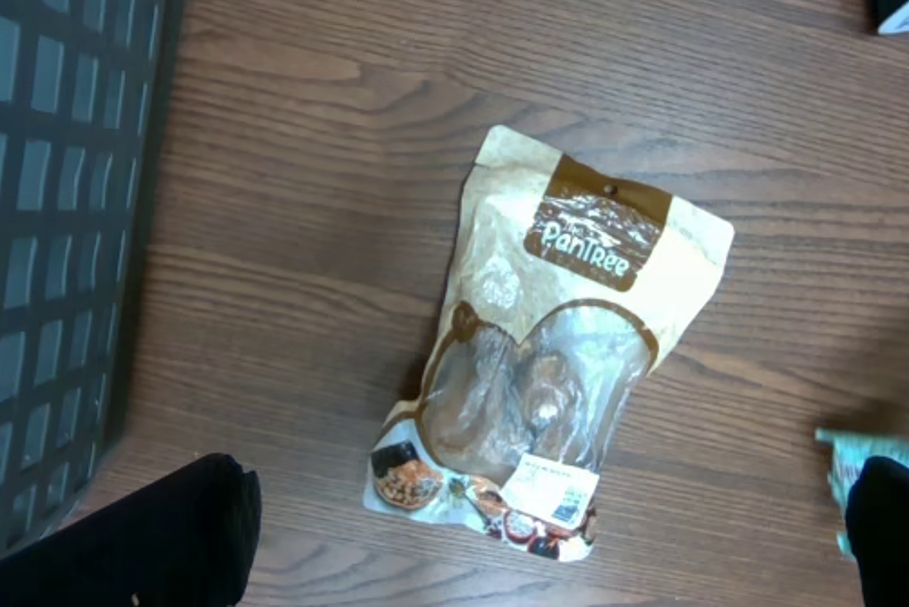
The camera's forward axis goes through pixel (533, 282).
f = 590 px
1. camera frame (x right, y forward, z up): where is the brown snack pouch relative to the fingertip point, in centimetres?
(3.3, 23.8, 4.9)
2. Assuming camera axes x right, y forward, z up, what's the position vector of the white label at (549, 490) with respect to the gripper fingertips, in centimetres?
(1.0, 23.2, -8.2)
